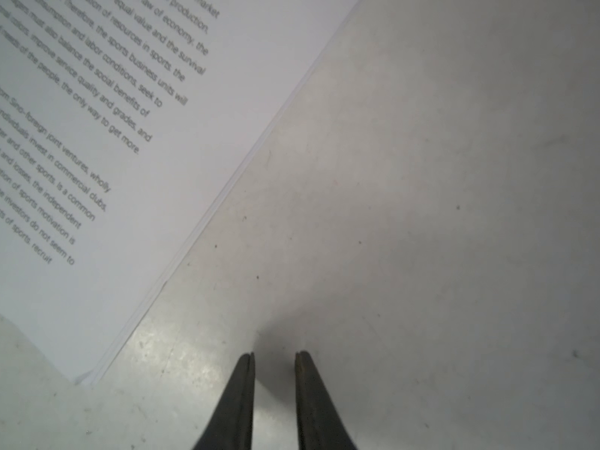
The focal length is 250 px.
point x=317, y=184 range from camera ... 9.7 centimetres
range to point x=253, y=326 ... 9.8 centimetres
point x=105, y=80 camera depth ... 9.4 centimetres
depth to point x=423, y=189 ... 9.8 centimetres
